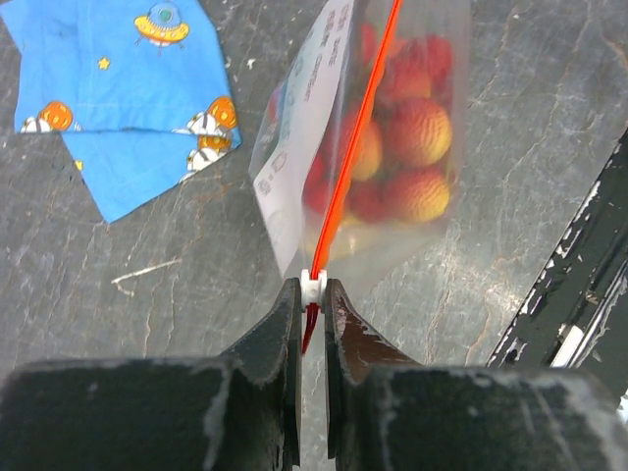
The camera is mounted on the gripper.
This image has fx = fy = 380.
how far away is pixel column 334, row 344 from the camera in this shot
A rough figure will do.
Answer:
Around 0.09m.
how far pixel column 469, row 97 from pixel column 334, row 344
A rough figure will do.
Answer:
It comes to 0.37m.
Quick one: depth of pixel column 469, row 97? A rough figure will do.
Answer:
I'd estimate 0.38m.
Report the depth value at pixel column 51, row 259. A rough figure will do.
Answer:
About 0.36m.
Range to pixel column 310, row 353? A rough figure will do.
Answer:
I'd estimate 0.35m.
